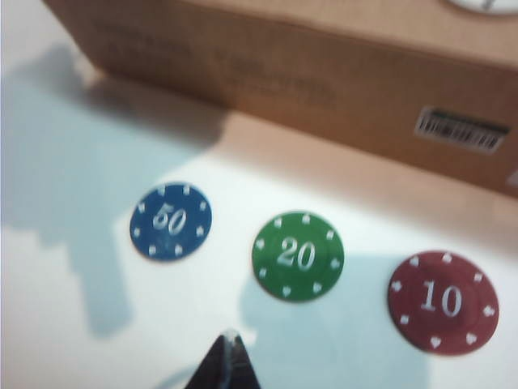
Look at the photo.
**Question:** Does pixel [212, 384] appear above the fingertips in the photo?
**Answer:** no

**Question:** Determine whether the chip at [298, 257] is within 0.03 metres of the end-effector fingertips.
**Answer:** no

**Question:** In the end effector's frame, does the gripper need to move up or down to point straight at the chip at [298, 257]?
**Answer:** down

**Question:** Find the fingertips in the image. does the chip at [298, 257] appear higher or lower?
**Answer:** higher

